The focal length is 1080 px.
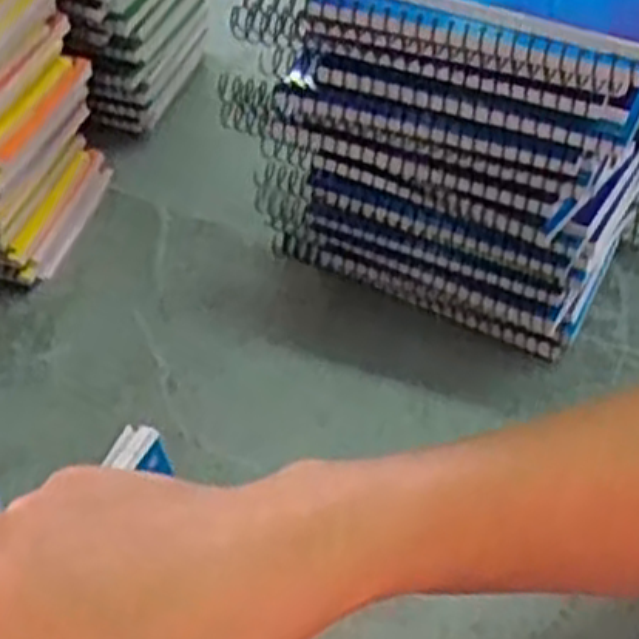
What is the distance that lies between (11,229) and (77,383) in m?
0.081

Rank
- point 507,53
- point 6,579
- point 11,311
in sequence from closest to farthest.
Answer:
point 6,579
point 507,53
point 11,311

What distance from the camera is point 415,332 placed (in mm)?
514

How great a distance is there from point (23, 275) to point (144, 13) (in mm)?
156

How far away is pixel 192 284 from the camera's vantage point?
21.05 inches

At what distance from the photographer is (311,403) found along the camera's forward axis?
1.587 feet

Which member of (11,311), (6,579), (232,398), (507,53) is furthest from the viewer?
(11,311)

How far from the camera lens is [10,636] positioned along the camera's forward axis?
0.780ft

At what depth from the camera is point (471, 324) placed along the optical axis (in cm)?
51.1

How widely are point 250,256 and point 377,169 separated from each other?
100 mm

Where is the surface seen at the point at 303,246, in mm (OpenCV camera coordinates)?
(-7, -36, 531)

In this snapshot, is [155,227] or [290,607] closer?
[290,607]

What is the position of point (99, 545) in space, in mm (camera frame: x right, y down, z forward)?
(-50, 52, 252)

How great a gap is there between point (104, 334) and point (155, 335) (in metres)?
0.025

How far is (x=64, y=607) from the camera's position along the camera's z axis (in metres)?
0.241

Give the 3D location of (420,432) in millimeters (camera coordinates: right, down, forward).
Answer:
(46, 51, 481)

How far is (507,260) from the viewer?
18.48 inches

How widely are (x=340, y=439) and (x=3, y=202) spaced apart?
19.3 cm

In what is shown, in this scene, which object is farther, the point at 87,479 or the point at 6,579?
the point at 87,479

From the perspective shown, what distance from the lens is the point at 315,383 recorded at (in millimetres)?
494

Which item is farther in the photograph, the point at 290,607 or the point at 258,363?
the point at 258,363

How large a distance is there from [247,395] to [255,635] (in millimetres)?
242

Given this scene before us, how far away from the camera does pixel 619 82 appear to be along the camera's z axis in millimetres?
379
